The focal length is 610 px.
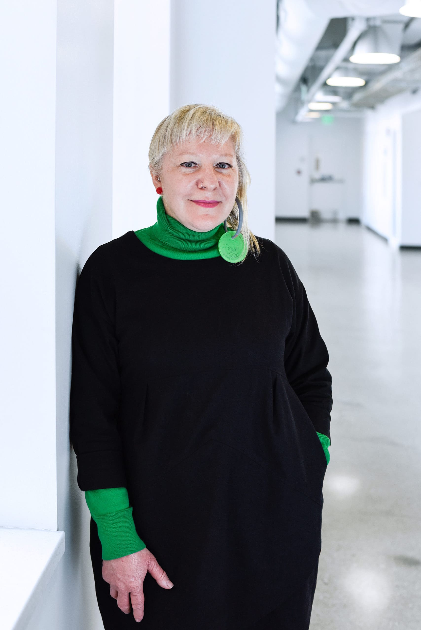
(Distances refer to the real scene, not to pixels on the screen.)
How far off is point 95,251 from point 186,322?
26cm

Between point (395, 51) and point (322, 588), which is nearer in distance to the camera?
point (322, 588)

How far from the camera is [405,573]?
9.05 ft

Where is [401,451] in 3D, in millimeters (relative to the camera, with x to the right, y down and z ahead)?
(1239, 888, 3973)

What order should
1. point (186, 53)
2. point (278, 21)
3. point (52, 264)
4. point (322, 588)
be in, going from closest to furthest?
point (52, 264) → point (322, 588) → point (186, 53) → point (278, 21)

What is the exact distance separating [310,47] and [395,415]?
5940 millimetres

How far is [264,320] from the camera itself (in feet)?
4.55

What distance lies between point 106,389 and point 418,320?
21.8 ft

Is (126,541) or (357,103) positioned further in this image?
(357,103)

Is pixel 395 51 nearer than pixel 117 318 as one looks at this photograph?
No

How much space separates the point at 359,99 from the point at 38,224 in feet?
50.0

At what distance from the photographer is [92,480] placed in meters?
1.24

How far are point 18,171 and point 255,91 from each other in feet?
8.82

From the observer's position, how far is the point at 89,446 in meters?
1.26

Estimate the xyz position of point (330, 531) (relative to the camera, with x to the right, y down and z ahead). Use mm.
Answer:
(609, 1097, 3092)

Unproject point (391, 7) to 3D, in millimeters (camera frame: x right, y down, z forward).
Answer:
(1568, -2671, 5309)

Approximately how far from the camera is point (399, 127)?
14484 millimetres

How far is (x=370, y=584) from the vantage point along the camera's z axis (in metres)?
2.69

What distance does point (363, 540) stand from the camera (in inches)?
119

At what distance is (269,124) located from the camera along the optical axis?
3.54 m

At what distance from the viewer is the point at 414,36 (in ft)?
34.7

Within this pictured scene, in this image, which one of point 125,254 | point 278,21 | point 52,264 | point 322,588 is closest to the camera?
point 52,264

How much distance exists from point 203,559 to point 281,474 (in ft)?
0.82
